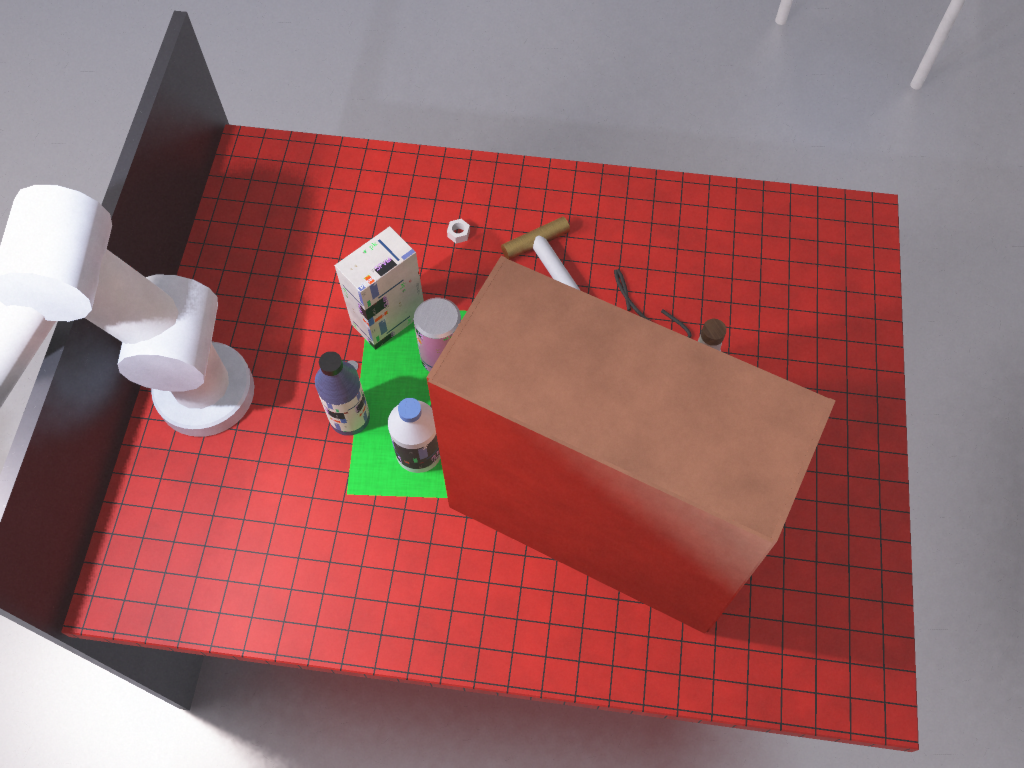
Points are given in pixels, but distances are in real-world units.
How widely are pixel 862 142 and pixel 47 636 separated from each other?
6.766 feet

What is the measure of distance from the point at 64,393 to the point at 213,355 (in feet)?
0.652

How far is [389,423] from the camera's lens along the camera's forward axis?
54.38 inches

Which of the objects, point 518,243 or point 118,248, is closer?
point 118,248

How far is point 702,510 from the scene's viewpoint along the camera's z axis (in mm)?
1019

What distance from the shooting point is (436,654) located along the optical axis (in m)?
1.353

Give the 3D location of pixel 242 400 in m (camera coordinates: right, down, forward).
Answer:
(-0.387, 0.024, 1.479)

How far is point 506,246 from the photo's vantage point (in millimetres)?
1601

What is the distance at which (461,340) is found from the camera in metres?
1.103

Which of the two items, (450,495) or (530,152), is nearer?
(450,495)

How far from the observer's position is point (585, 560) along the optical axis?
1345 millimetres

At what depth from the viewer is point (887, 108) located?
2.534 m

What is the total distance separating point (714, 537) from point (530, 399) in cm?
23.7

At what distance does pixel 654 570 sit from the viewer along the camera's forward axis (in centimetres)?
124.5

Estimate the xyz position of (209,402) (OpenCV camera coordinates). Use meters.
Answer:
(-0.430, 0.026, 1.465)

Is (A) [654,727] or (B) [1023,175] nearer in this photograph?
(A) [654,727]

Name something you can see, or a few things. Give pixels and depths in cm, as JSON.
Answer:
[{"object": "nut", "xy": [458, 236], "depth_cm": 162.1}]

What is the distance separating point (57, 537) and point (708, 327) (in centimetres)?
87.7
